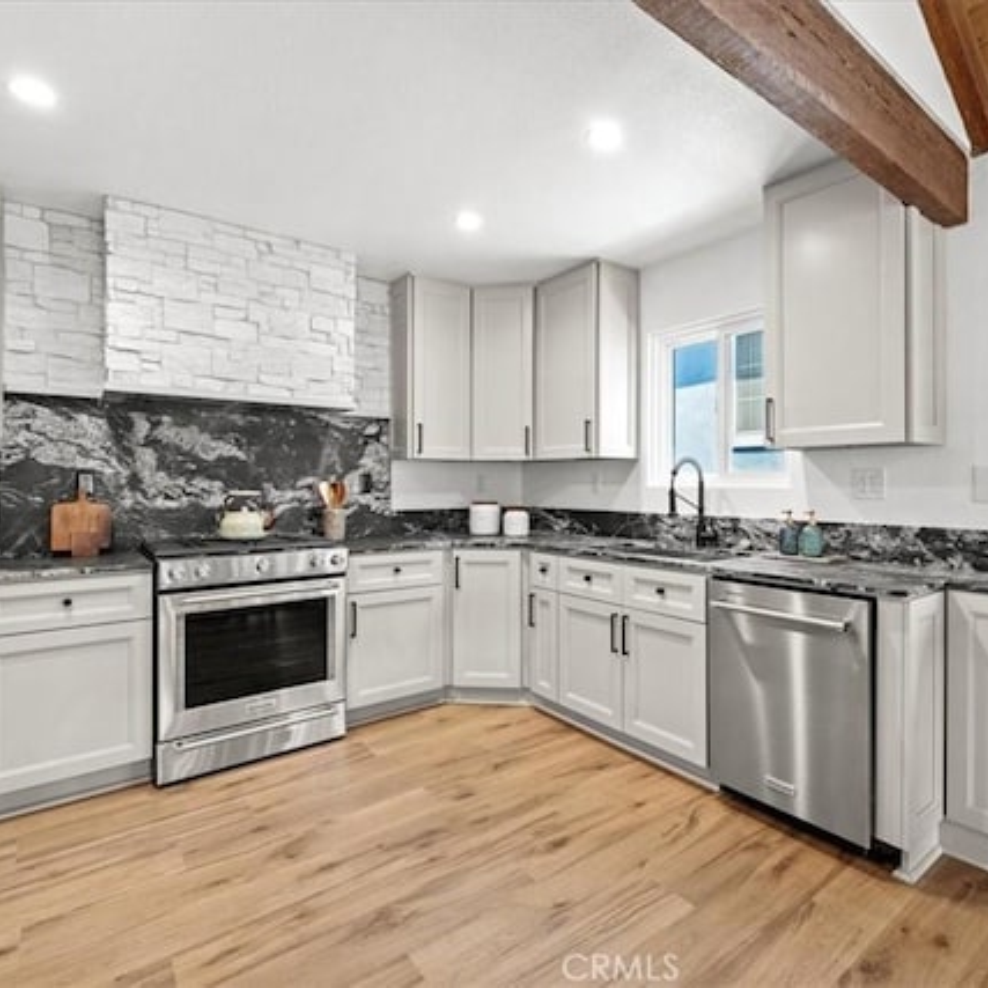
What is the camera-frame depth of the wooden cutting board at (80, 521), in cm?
302.0
